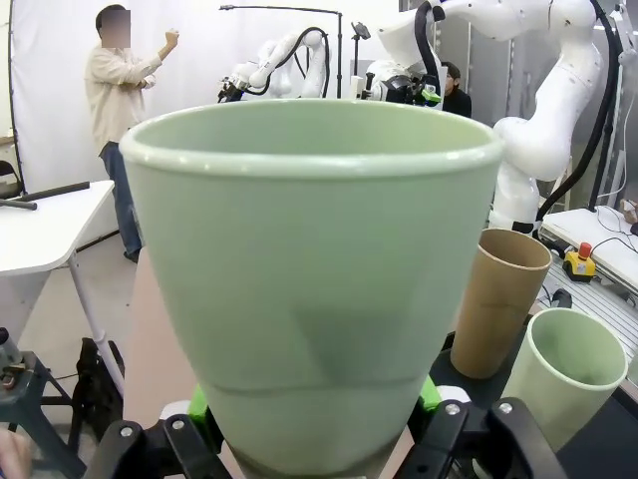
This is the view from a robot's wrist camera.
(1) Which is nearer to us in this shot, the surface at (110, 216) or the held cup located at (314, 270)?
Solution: the held cup located at (314, 270)
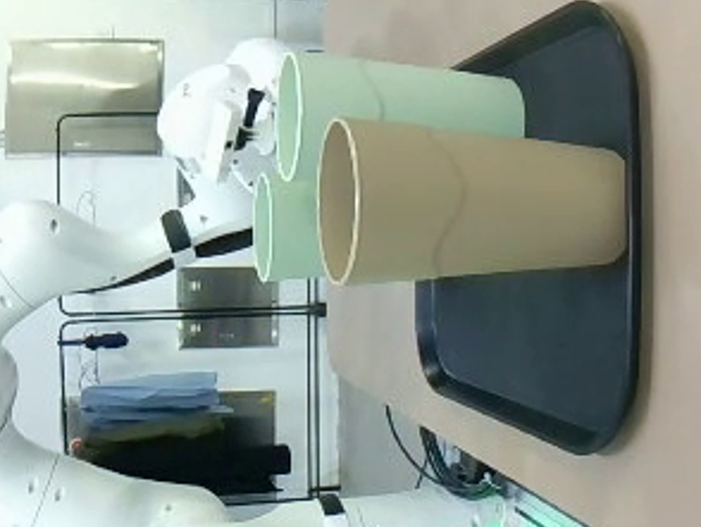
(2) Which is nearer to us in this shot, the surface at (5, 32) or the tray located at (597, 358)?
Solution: the tray located at (597, 358)
